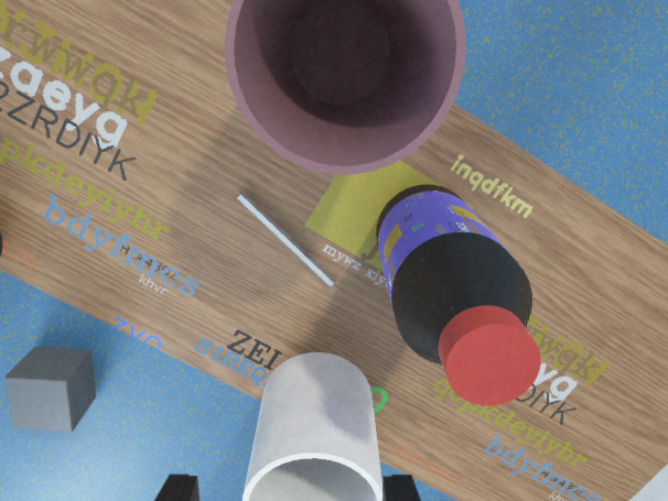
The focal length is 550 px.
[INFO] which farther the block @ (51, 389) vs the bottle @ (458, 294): the block
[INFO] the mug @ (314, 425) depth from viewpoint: 26.4 cm
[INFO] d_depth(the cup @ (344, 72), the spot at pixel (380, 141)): 6.4 cm
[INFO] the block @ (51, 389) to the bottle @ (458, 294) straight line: 23.2 cm
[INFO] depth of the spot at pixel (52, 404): 30.0 cm
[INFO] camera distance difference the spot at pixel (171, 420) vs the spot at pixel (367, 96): 7.2 cm
